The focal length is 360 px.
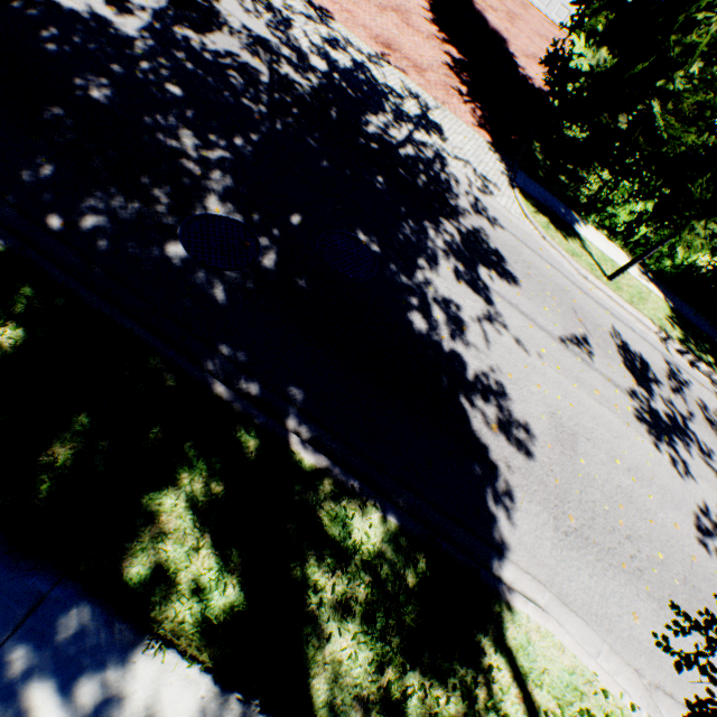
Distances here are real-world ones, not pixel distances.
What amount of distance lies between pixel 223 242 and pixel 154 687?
5.06 metres

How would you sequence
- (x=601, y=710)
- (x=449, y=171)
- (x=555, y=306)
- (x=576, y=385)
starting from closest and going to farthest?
(x=601, y=710), (x=576, y=385), (x=555, y=306), (x=449, y=171)

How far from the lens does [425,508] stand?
4.67 meters

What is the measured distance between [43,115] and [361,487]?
685 cm

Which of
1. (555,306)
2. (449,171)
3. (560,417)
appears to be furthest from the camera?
(449,171)

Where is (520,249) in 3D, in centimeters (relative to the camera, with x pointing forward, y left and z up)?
(925, -418, 282)

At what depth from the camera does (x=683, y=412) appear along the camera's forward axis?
8.70 m

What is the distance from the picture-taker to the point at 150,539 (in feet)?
10.7

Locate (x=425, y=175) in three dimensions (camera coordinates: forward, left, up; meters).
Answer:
(9.02, -1.68, 4.61)

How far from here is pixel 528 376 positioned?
22.5 ft

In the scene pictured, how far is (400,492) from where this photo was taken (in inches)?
182

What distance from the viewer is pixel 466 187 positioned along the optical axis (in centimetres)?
966

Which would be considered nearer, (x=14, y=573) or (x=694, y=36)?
(x=14, y=573)

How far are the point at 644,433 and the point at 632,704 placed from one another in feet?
16.2

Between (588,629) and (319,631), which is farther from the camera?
(588,629)

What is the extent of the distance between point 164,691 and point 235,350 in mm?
3286

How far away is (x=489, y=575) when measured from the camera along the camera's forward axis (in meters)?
4.46

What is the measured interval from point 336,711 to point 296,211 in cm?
668

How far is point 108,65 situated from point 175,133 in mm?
1763

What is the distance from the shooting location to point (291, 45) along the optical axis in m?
9.45

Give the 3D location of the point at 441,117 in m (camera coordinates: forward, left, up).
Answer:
(11.38, -2.65, 7.67)

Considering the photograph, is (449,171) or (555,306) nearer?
(555,306)

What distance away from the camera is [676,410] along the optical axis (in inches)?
338
